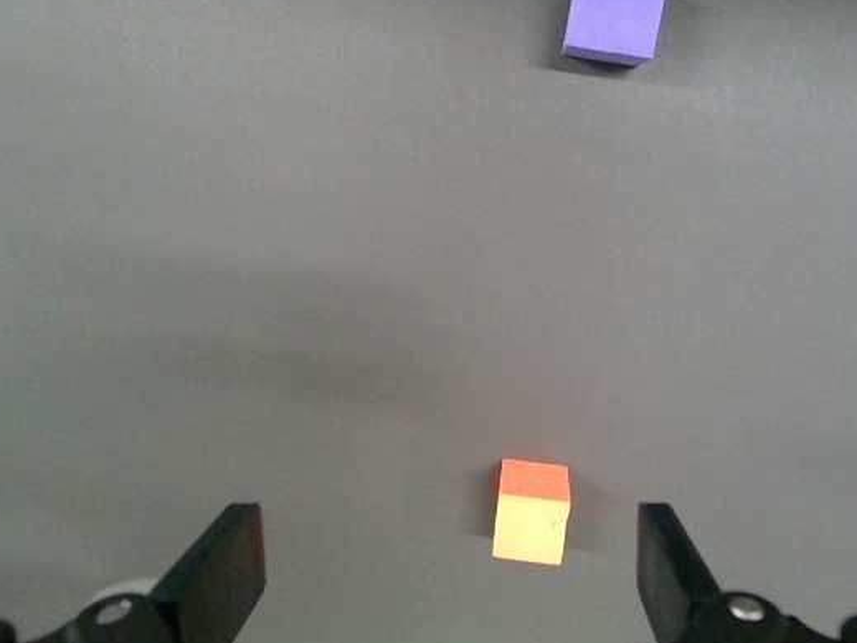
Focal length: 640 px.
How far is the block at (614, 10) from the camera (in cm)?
44.1
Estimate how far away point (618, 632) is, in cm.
62.9
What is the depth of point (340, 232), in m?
0.549
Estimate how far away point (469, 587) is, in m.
0.629
